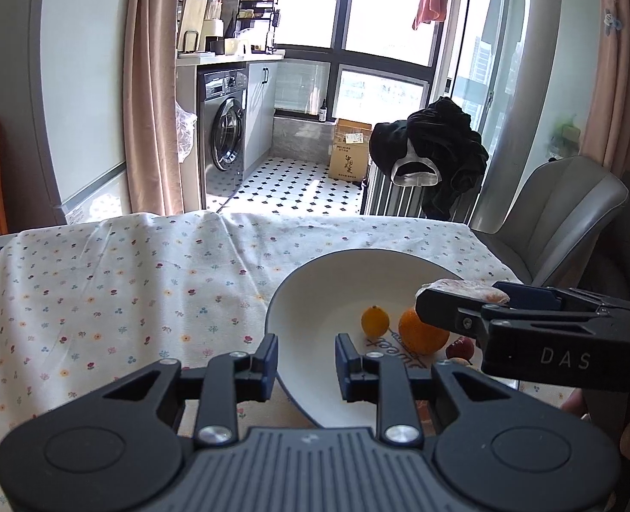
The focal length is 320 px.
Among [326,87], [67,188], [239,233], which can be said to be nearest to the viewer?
[239,233]

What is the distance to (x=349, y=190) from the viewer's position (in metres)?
2.293

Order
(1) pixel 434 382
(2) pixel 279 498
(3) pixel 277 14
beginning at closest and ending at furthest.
(2) pixel 279 498 → (1) pixel 434 382 → (3) pixel 277 14

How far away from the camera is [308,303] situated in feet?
0.851

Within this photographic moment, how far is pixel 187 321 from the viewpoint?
0.832ft

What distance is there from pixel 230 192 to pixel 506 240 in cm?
157.8

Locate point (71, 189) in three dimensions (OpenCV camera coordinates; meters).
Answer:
(-0.688, -0.194, 0.694)

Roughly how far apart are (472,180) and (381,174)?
33.9 centimetres

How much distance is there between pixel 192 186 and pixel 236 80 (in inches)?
26.37

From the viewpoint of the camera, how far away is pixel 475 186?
1.088 m

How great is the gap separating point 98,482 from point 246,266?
290 millimetres

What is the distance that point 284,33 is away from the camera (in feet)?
7.171

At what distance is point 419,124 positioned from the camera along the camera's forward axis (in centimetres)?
102.6

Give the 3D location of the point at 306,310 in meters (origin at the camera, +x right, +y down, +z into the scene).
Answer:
(-0.007, 0.044, 0.256)

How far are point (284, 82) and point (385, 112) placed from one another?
2.939 feet

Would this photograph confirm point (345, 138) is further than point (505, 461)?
Yes

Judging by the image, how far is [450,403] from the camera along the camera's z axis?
0.070 meters

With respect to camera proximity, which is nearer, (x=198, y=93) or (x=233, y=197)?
(x=198, y=93)

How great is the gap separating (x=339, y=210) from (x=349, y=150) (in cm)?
58.4

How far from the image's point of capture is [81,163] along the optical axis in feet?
2.342

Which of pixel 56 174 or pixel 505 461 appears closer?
pixel 505 461

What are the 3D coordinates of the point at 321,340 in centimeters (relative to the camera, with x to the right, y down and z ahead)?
(0.5, 6.7, 24.8)

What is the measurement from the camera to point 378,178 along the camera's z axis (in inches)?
45.73
